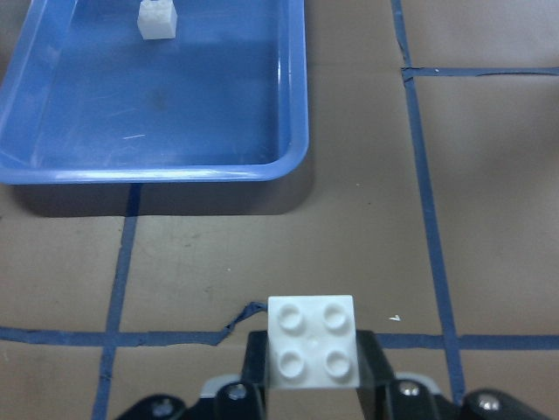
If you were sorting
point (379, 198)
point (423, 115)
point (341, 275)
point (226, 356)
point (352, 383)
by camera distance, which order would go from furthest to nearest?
1. point (423, 115)
2. point (379, 198)
3. point (341, 275)
4. point (226, 356)
5. point (352, 383)

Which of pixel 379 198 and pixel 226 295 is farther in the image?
pixel 379 198

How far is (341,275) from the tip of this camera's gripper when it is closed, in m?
0.148

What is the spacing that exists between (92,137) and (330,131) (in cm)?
21.2

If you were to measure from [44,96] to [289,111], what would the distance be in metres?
0.235

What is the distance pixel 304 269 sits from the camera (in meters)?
0.306

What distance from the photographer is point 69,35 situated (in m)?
0.415

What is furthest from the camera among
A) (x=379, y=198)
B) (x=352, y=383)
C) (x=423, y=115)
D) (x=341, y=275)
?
(x=423, y=115)

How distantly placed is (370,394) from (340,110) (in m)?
0.281

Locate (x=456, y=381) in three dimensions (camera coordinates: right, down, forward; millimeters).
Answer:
(117, 114, 271)

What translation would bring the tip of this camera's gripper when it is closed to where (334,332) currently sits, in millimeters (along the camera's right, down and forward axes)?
(8, -12, -9)

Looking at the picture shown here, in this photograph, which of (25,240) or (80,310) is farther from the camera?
(25,240)

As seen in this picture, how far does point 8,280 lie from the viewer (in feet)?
1.018

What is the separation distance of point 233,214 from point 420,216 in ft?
0.487

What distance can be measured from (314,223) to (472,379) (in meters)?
0.153

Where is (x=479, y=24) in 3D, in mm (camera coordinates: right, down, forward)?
(198, -185, 406)

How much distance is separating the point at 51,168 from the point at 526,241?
1.287 feet

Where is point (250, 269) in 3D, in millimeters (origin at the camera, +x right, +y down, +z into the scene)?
(-24, 45, 308)

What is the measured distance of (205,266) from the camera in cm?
31.0

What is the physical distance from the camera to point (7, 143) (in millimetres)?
336

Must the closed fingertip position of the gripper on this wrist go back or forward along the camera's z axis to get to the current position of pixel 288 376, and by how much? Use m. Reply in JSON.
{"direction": "back", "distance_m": 0.018}

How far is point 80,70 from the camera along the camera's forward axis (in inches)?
15.53

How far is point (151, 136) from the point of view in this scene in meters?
0.360

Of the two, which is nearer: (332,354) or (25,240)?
(332,354)

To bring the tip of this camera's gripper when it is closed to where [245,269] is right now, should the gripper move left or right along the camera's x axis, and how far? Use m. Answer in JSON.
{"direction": "left", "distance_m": 0.039}

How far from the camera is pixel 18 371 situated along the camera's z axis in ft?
0.929

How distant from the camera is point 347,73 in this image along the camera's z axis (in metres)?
0.384
